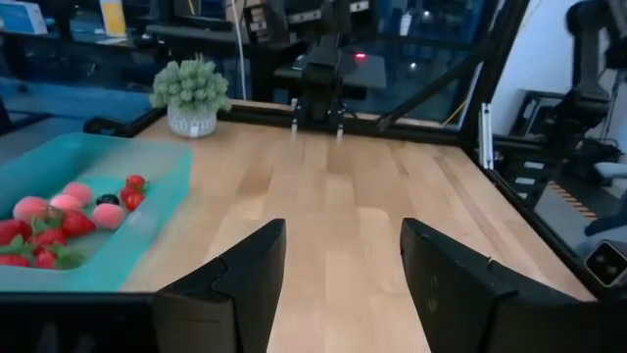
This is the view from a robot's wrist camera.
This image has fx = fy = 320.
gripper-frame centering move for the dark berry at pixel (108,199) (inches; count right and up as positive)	-11, -4
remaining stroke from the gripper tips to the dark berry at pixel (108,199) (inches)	11
